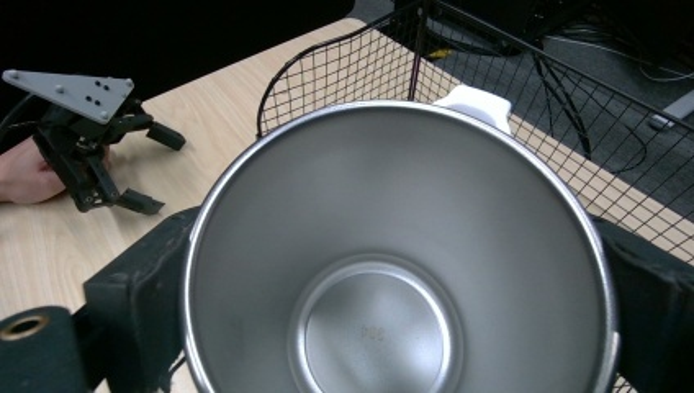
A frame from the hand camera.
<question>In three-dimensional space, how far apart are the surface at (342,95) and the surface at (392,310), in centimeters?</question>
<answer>about 44 cm</answer>
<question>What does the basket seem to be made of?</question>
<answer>It seems to be made of dark metal wire.</answer>
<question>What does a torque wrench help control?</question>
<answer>How tightly a fastener is turned</answer>
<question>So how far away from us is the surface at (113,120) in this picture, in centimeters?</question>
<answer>about 37 cm</answer>
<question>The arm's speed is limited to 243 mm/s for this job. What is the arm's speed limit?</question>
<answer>The arm's speed limit is 243 mm/s.</answer>
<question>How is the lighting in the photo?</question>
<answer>The table is well lit, while the upper left background is very dark.</answer>
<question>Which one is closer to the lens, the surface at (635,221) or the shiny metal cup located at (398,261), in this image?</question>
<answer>the shiny metal cup located at (398,261)</answer>
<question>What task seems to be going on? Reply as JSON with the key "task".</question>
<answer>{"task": "gripping a round, open-topped container over a table"}</answer>
